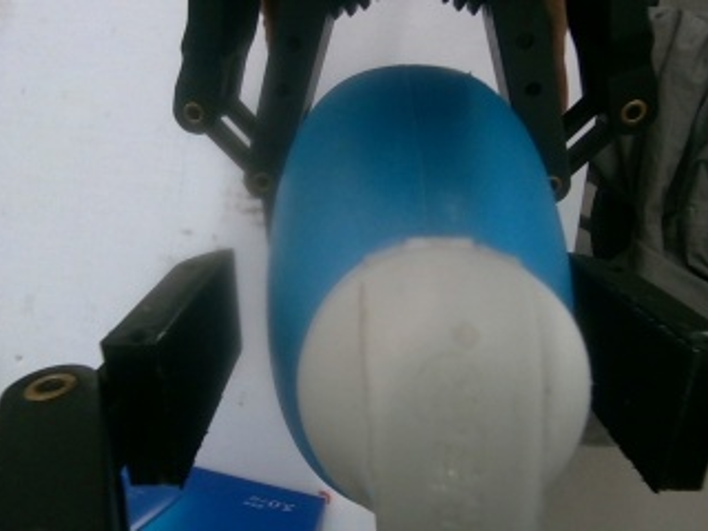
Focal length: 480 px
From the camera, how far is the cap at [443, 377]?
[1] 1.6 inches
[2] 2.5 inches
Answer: [1]
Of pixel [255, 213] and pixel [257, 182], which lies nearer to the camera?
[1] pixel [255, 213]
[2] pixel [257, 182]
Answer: [2]
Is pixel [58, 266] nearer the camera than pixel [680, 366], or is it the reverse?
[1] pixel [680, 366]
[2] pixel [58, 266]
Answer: [1]
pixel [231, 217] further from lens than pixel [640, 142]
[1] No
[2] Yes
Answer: [1]
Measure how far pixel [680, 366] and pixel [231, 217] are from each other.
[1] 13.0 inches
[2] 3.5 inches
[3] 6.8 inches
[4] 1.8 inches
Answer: [1]
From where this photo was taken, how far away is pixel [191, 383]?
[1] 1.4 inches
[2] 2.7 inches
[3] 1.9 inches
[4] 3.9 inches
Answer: [4]
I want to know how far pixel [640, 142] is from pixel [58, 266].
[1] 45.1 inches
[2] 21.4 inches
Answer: [2]
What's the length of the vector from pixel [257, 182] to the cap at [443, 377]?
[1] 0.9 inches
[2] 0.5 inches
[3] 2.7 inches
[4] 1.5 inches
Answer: [3]
